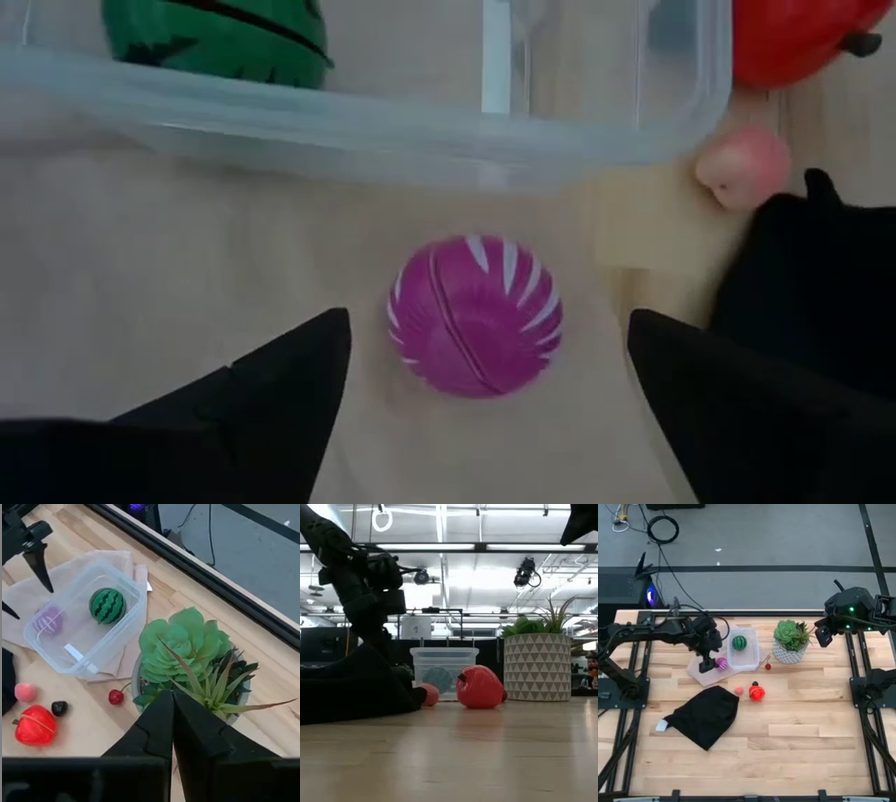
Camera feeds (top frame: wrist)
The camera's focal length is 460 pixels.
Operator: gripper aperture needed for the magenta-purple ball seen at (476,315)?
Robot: 5.5 centimeters
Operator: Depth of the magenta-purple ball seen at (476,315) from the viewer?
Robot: 13.4 centimeters
